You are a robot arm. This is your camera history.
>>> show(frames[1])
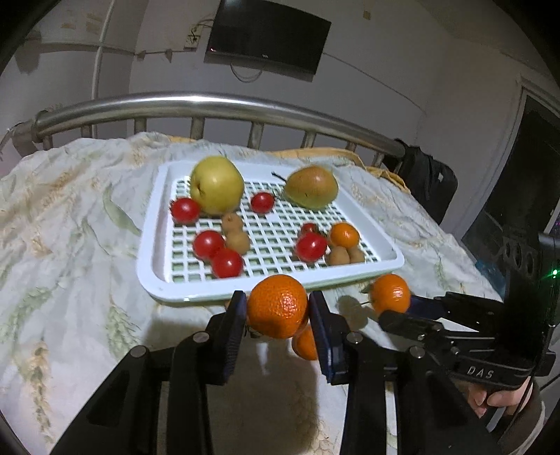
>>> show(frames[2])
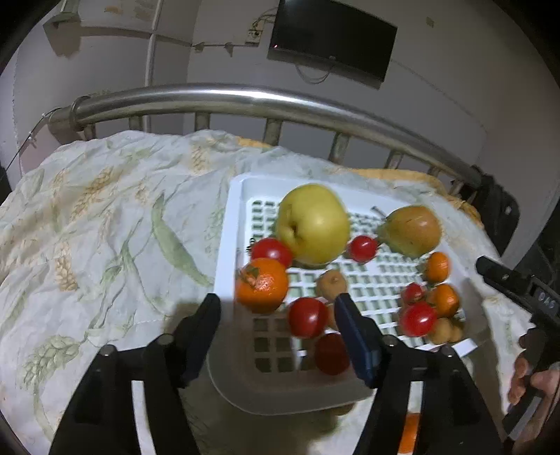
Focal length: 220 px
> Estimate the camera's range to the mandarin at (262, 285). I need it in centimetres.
13.6 cm.
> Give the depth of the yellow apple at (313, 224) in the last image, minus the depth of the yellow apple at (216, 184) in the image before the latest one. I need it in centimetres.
-5.9 cm.
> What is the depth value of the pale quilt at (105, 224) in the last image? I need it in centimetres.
18.2 cm.
